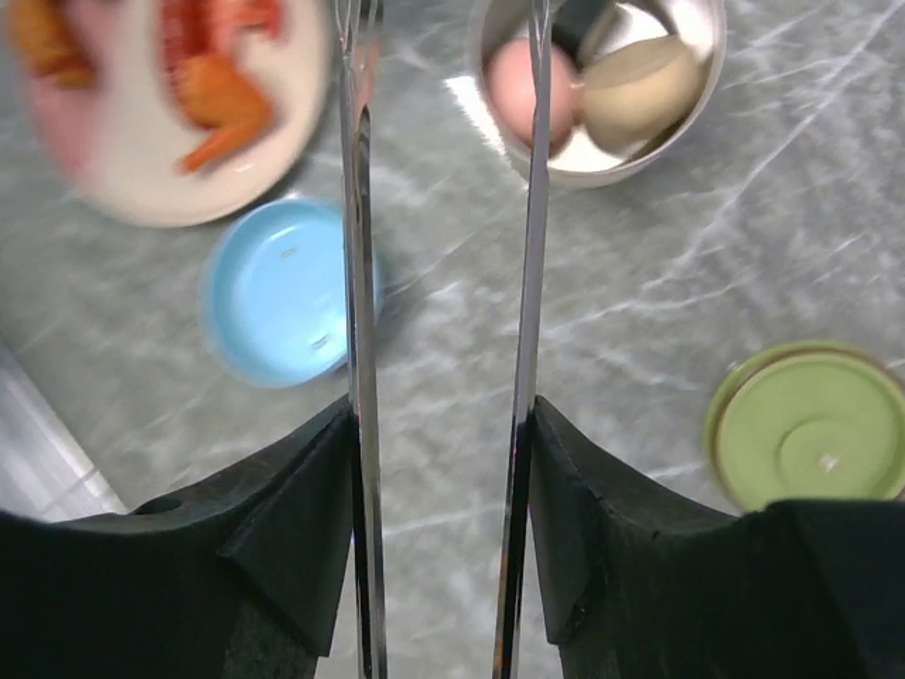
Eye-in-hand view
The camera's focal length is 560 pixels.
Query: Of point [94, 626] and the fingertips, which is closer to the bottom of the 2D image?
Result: point [94, 626]
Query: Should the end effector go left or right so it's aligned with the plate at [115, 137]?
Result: left
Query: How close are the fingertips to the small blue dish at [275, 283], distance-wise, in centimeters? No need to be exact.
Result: 24 cm
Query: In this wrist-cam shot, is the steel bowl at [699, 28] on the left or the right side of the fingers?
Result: right
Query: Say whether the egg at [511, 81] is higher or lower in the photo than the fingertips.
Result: higher
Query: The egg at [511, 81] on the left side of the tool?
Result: no
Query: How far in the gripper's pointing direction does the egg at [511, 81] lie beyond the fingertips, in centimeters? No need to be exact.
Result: 20 cm
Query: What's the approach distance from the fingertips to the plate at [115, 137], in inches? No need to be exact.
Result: 10 in
